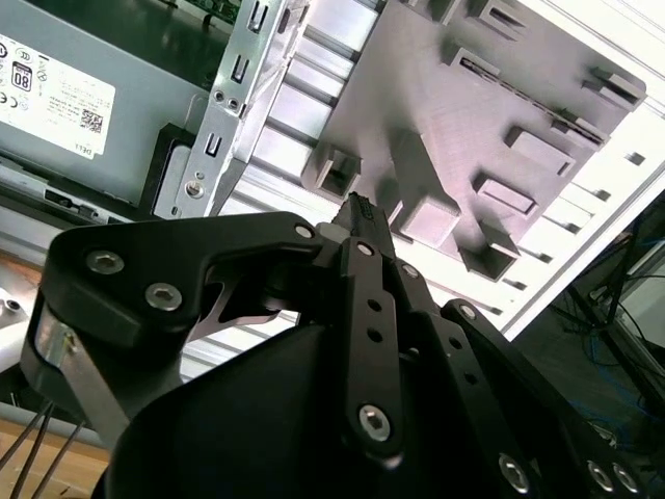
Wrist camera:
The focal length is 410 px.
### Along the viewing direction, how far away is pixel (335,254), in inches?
4.7

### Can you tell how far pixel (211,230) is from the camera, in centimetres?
9.7

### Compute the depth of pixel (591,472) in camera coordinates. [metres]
0.076

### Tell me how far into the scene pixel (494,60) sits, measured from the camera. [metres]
0.320

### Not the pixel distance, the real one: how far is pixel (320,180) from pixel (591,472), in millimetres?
285

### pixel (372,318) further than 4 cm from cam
yes

